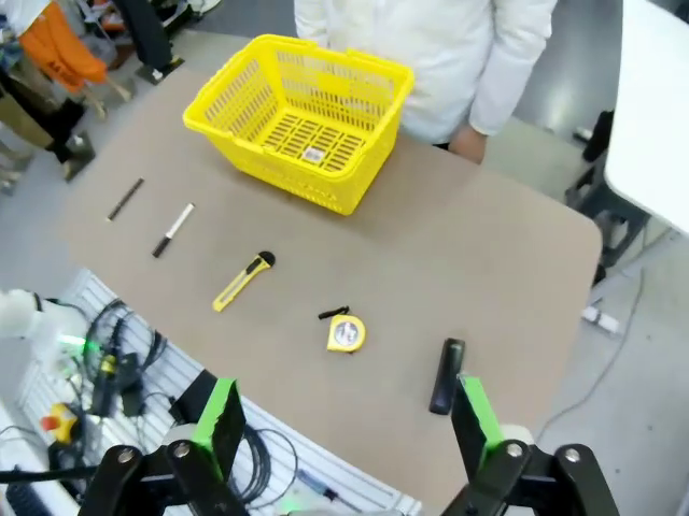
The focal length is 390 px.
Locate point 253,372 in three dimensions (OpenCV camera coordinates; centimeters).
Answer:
(-15.5, 17.9, 63.8)

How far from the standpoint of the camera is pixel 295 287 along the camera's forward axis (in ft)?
2.24

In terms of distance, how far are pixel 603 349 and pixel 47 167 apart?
3.62 m

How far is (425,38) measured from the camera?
1.877 feet

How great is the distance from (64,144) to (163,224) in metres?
2.13

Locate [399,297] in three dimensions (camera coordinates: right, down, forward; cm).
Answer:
(9.3, 5.0, 65.3)

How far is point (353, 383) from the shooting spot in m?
0.61

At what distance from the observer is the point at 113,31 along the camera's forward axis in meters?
2.60

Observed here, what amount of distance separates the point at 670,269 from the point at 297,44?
1.96 m

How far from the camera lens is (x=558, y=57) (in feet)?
6.67

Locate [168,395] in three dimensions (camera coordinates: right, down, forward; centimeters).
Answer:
(-39.6, 28.7, 78.7)

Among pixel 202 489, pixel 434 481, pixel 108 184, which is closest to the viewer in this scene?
pixel 202 489

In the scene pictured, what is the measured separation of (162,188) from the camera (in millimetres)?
812

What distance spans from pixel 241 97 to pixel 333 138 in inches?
8.20

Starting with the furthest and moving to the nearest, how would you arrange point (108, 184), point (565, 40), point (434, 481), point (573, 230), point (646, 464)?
1. point (565, 40)
2. point (646, 464)
3. point (108, 184)
4. point (573, 230)
5. point (434, 481)

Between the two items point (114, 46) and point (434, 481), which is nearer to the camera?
point (434, 481)

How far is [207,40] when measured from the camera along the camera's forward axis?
7.979 feet

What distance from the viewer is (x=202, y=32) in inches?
97.73

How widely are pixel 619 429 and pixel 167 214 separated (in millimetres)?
1827

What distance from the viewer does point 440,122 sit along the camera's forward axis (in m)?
0.75

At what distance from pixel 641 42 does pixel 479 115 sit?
34.20 inches

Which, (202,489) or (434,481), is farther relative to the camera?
(434,481)

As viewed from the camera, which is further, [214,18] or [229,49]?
[214,18]
